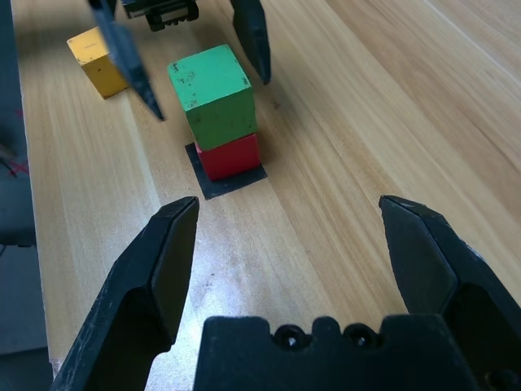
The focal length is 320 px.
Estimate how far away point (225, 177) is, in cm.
24.2
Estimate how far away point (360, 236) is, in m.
0.213
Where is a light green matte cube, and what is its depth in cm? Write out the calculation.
Pixel: (212, 85)
Edge pixels: (198, 53), (234, 139)
Apparent size = √((234 - 198)² + (139 - 53)²) = 93 px
Actual size ≈ 5.6 cm
Distance = focal length · actual size / apparent size = 320 · 5.6 / 93 = 19.3 cm
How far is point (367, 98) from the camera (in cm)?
26.9
